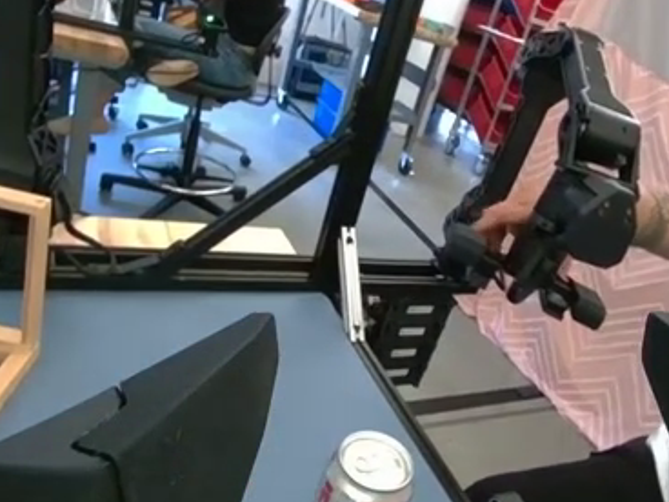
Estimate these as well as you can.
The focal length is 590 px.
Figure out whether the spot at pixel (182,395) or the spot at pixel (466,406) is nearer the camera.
the spot at pixel (182,395)
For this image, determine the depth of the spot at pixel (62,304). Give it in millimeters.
about 684 mm
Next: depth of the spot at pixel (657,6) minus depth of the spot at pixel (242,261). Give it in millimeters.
about 1016 mm
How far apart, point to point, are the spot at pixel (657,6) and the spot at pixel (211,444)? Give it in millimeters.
about 2221 mm
